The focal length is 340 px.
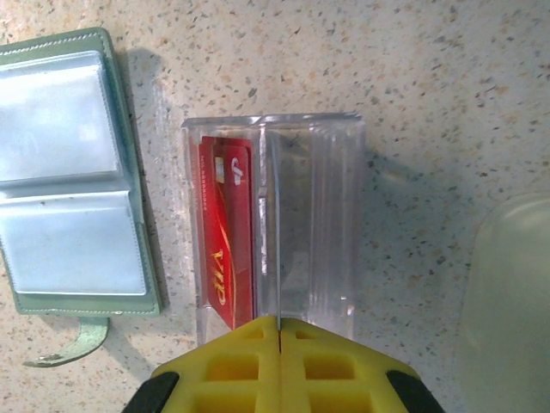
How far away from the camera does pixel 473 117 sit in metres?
0.147

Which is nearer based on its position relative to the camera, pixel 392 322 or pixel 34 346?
pixel 392 322

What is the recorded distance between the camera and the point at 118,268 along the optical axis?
0.631ft

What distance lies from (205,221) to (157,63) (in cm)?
8.6

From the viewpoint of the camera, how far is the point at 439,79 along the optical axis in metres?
0.146

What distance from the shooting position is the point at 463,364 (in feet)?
0.569

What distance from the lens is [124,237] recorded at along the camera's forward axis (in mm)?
186

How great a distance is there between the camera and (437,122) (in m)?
0.150

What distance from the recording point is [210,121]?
168mm

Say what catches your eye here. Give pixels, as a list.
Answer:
- clear box (314, 215)

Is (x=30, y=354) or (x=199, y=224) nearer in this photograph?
(x=199, y=224)

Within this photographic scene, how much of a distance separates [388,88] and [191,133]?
9.8cm

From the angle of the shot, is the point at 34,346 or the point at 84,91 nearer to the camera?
the point at 84,91

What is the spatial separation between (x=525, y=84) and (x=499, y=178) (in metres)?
0.040

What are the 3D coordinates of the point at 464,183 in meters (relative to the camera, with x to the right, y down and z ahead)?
(0.087, -0.012, 0.154)

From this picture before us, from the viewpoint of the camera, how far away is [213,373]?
0.227 ft

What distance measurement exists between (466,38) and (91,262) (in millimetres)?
221

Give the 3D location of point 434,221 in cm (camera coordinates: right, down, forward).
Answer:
(7.6, 0.6, 16.0)
